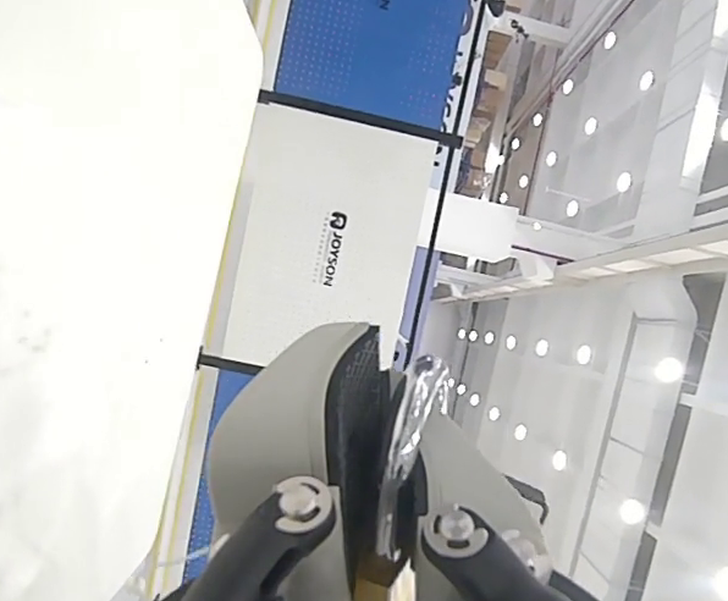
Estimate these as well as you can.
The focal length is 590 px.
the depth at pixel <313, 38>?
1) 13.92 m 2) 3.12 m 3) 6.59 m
2) 3.12 m
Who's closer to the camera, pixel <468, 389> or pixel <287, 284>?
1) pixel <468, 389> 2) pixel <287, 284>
2) pixel <287, 284>
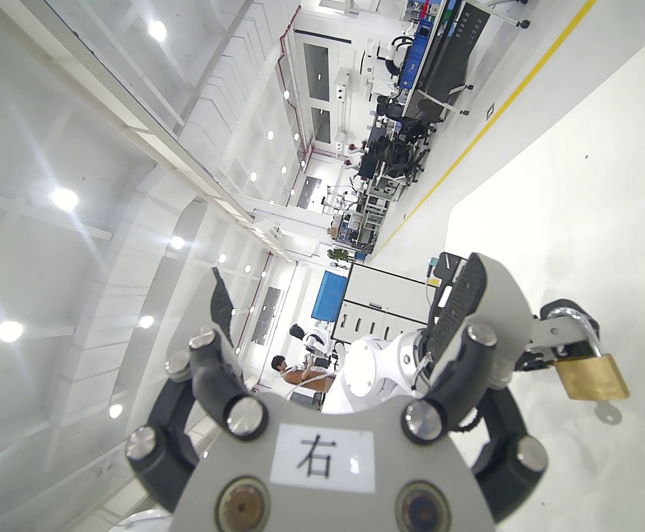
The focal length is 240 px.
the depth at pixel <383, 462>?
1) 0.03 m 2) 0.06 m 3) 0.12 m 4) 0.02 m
2) 0.06 m
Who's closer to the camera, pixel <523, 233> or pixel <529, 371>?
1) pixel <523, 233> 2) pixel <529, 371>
2) pixel <529, 371>
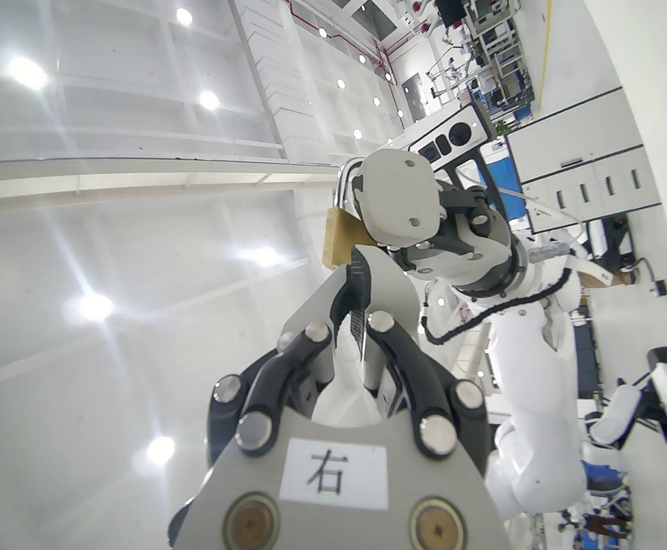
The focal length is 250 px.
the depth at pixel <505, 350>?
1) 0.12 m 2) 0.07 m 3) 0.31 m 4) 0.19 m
3) 0.31 m
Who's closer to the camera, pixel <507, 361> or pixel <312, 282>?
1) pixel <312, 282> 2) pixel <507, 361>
2) pixel <507, 361>
